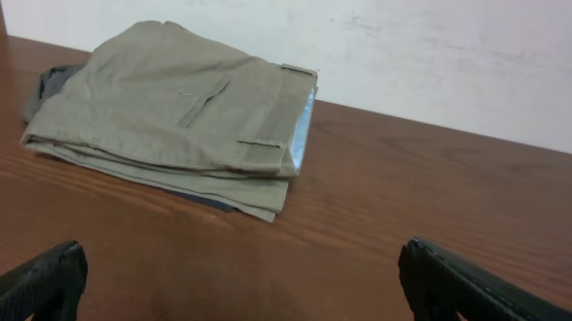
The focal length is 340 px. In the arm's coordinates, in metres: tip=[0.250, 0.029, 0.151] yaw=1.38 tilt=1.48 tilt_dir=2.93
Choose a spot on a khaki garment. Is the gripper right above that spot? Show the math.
Khaki garment: pixel (173, 114)
Going straight down, the gripper lands: below the image
Offset right in the image ≈ -0.057 m
Offset up in the image ≈ 0.266 m
Image right, in the arm's axes = (cos(yaw), sin(yaw)) = (cos(1.38), sin(1.38)) = (0.190, 0.982)
Image up, in the arm's axes = (-sin(yaw), cos(yaw)) = (-0.982, 0.190)
Move = offset right × image right + offset up × image up = -0.057 × (0.190, 0.982) + 0.266 × (-0.982, 0.190) = (-0.272, -0.005) m
New position = tip + move = (0.250, 0.029) + (-0.272, -0.005) = (-0.022, 0.024) m
Distance to move = √((-0.272)² + (-0.005)²) = 0.272 m
Lined up (within 0.02 m)? 0.272 ≥ 0.02, so no
